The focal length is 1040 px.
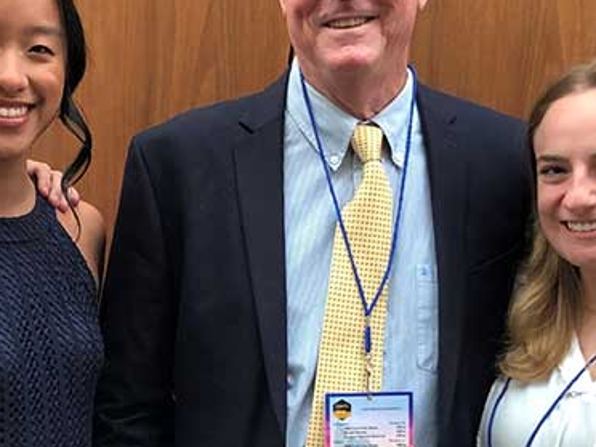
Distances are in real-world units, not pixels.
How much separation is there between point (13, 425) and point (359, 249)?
2.13 ft

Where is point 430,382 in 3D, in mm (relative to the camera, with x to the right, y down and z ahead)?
(220, 268, 1791)

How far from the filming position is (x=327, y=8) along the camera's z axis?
1.80 metres

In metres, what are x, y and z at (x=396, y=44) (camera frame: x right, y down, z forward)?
(0.17, -0.31, 1.86)

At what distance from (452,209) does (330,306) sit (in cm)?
28

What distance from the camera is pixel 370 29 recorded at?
1.81m

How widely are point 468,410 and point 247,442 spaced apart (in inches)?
14.7

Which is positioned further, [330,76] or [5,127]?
[330,76]

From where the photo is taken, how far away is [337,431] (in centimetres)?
170

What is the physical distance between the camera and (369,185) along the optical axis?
183 centimetres

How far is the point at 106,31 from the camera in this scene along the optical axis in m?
2.21

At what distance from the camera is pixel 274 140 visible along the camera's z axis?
1.86 m

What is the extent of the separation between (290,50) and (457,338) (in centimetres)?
81

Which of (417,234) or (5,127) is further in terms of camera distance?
(417,234)

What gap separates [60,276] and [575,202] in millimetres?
818

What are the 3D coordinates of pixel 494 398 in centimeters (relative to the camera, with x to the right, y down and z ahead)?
(32, 29, 179)

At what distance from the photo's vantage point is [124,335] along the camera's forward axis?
183cm

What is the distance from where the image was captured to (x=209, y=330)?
5.83 ft

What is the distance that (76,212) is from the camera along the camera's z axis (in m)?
1.81

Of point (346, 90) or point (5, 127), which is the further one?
point (346, 90)

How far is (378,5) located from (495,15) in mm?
594
